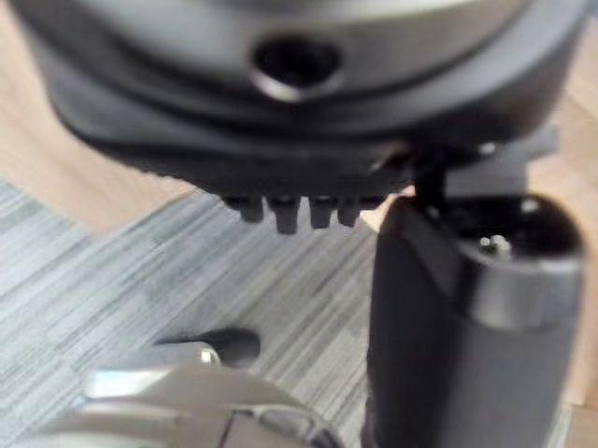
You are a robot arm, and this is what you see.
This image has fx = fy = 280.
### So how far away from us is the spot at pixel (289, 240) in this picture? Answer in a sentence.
Seen from the camera, the spot at pixel (289, 240) lies at a depth of 59.4 cm.

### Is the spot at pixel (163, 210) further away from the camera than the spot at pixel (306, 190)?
yes

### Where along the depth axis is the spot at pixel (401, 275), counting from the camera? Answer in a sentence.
From the lens, the spot at pixel (401, 275) is about 5.9 cm away.

